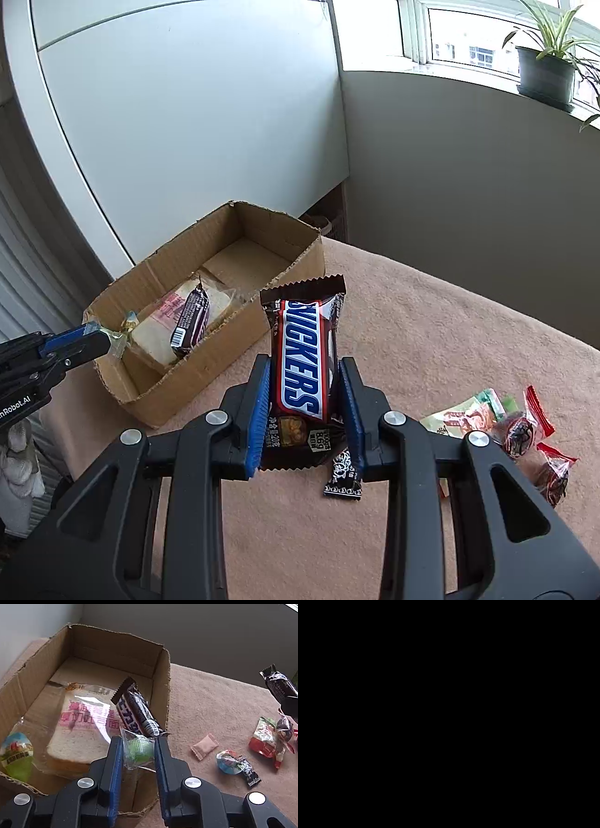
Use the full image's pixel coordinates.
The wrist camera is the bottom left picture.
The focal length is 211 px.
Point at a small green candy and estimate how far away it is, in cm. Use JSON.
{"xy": [139, 750], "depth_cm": 11.1}
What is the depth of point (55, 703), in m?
0.266
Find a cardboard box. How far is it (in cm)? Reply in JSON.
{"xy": [88, 707], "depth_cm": 22.3}
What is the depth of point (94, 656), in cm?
35.0
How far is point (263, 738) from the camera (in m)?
0.291
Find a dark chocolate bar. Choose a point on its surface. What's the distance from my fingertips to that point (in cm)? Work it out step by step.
Where the fingertips would meet: at (138, 742), depth ≈ 13.1 cm
Dark chocolate bar: at (138, 712), depth ≈ 19.6 cm
Forward = object depth - fingertip depth = 19.6 - 13.1 = 6.5 cm
Right of the fingertips ≈ 0.0 cm
Down from the fingertips ≈ -1.2 cm
Distance = √(forward² + right² + down²) = √(6.5² + 0.0² + (-1.2)²) = 6.6 cm
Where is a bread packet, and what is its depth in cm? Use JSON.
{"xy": [81, 727], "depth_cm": 20.4}
